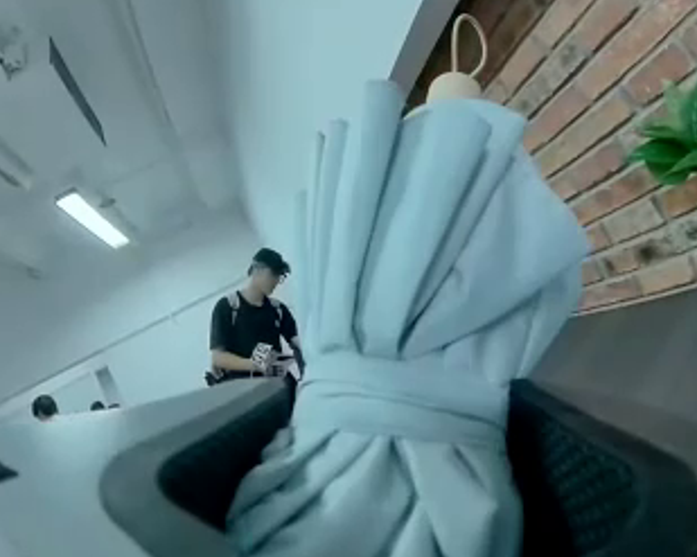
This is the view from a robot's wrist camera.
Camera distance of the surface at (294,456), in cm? 7.7cm
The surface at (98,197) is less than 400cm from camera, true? yes
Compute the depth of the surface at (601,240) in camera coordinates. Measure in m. 0.550m
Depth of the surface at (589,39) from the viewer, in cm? 36.8cm
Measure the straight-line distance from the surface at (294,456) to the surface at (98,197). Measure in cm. 379.7cm
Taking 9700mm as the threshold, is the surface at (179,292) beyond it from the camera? no
